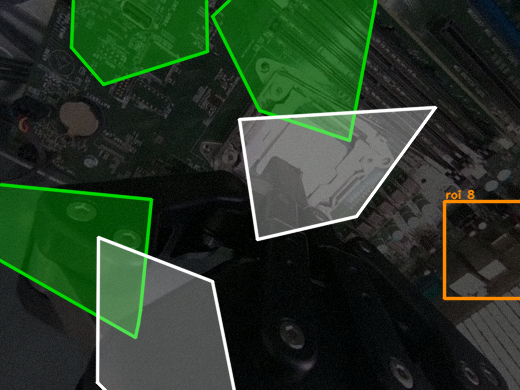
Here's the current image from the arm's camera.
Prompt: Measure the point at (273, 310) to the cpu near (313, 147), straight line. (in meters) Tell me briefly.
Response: ~0.133 m

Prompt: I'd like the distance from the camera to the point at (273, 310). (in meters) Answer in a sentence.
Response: It's about 0.066 m away.

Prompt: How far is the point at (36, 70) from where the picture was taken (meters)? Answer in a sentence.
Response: I'd say 0.165 m.

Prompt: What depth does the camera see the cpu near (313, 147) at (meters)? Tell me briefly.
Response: Approximately 0.186 m.

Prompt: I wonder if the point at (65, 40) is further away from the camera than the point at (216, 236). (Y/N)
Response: Y.

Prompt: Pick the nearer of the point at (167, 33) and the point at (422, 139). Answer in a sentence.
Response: The point at (167, 33) is the nearer one.

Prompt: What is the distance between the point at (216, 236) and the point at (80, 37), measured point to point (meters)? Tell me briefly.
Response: Just about 0.129 m.

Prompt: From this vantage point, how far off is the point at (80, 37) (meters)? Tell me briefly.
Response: About 0.158 m from the camera.

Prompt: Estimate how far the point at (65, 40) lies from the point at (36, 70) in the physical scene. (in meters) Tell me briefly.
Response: Somewhere around 0.023 m.

